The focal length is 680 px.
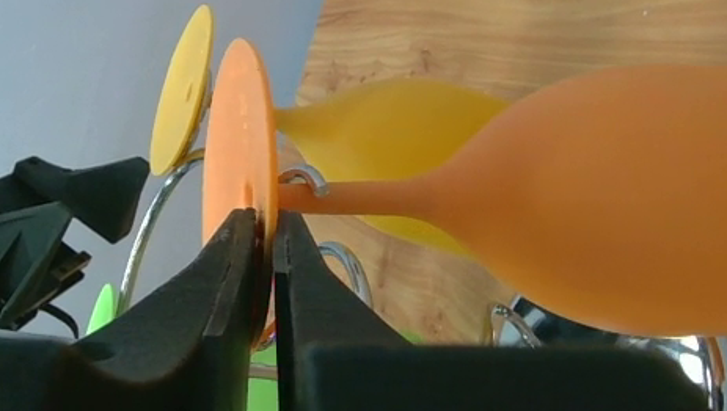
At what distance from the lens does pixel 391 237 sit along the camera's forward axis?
57.3 centimetres

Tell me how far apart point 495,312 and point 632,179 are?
275mm

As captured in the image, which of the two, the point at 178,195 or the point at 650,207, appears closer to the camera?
the point at 650,207

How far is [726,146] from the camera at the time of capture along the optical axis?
0.165 metres

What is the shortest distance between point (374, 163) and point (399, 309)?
0.264 meters

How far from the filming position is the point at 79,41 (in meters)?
0.763

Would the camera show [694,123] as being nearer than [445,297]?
Yes

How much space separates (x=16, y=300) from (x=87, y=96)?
45.0 cm

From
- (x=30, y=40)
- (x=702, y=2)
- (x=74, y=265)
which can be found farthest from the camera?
(x=30, y=40)

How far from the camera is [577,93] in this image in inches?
6.92

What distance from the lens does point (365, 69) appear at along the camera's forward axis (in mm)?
681

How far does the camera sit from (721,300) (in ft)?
0.563

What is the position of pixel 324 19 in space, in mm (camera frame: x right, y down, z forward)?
(-49, -228, 811)

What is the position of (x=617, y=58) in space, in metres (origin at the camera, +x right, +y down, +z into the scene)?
(0.145, -0.085, 0.396)

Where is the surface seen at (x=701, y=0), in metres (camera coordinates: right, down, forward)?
(0.172, -0.105, 0.353)

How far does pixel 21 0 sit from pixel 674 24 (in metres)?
0.679

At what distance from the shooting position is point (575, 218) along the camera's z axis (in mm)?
157

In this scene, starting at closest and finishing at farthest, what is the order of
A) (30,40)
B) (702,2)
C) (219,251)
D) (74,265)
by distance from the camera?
(219,251) → (702,2) → (74,265) → (30,40)

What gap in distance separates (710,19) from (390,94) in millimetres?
171

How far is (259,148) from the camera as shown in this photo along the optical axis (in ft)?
0.488

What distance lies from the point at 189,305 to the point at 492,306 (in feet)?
1.198

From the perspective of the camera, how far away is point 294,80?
88.4cm

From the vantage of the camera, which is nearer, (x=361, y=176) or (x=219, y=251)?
(x=219, y=251)
